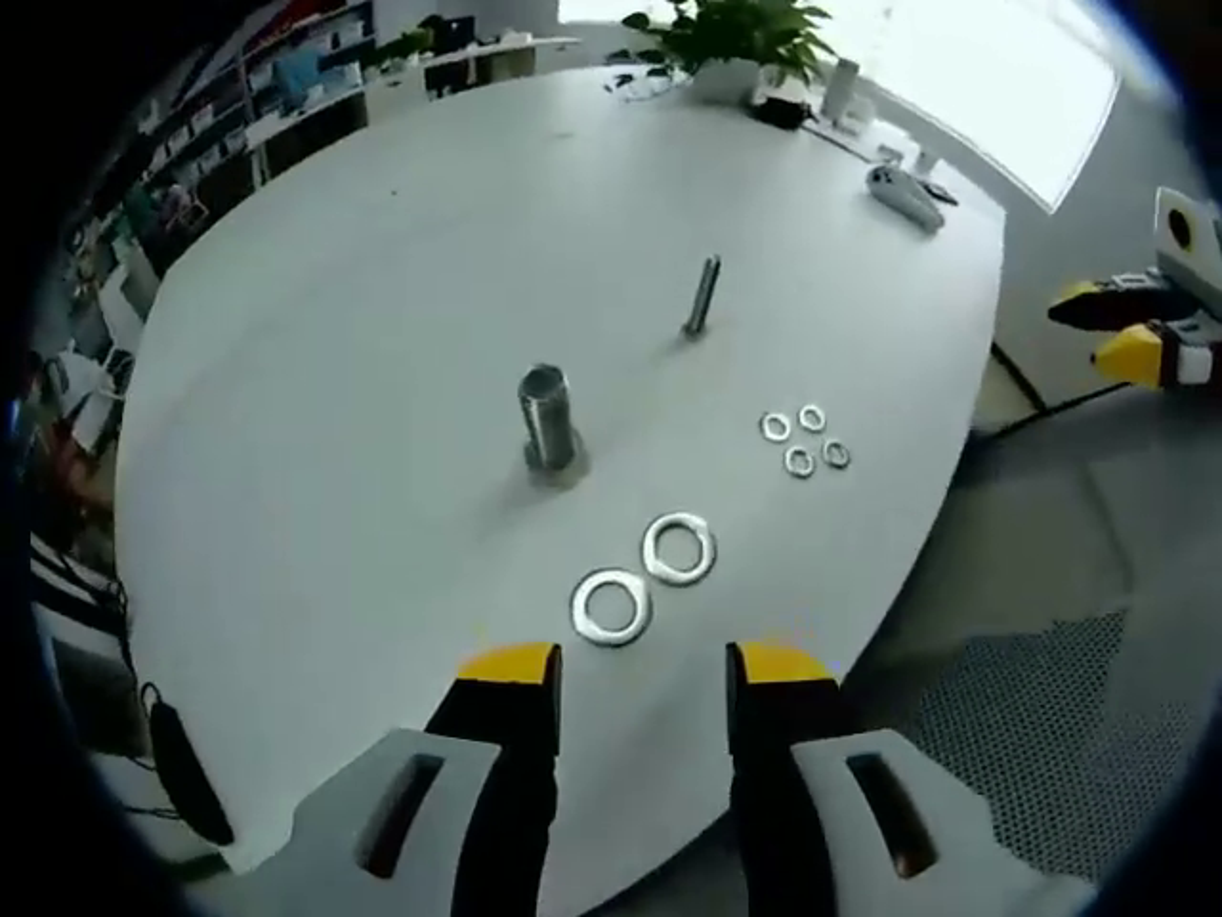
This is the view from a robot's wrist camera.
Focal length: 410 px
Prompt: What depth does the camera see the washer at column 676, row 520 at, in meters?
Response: It's roughly 0.194m from the lens.

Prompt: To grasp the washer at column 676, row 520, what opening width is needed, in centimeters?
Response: Looks like 3.5cm.

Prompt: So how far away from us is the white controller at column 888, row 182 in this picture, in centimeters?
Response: Estimated at 40.5cm.

